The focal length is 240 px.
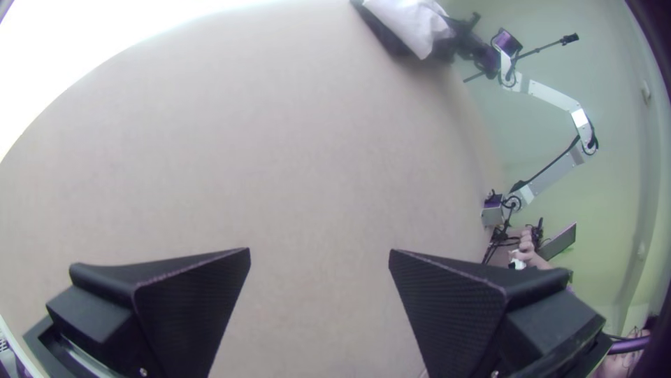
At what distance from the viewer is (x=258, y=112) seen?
286 millimetres

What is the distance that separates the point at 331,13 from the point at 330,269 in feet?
1.513

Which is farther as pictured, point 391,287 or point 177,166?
point 391,287

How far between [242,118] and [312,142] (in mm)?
97

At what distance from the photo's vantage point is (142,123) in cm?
21.4

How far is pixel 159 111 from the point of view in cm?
22.5

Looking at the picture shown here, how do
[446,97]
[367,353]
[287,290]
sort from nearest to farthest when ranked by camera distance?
1. [287,290]
2. [367,353]
3. [446,97]

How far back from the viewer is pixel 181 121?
0.238 m

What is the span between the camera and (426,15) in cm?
40.4

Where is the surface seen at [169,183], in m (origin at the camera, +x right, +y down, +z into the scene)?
(-0.161, -0.011, 0.226)

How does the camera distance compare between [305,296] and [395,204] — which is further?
[395,204]

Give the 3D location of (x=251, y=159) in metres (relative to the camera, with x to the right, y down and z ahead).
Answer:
(-0.078, -0.040, 0.275)

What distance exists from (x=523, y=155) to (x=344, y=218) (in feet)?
5.824

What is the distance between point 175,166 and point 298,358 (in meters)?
0.280

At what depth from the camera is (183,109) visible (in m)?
0.240

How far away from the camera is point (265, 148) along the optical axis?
285 millimetres

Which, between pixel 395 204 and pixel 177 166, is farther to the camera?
pixel 395 204

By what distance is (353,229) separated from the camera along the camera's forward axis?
330mm

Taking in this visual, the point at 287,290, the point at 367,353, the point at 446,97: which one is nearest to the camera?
the point at 287,290

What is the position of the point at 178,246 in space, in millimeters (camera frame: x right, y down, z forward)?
(-149, 56, 222)

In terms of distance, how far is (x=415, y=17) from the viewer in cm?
39.5

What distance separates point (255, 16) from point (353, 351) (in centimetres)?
54.1

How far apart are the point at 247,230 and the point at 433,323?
0.744 feet
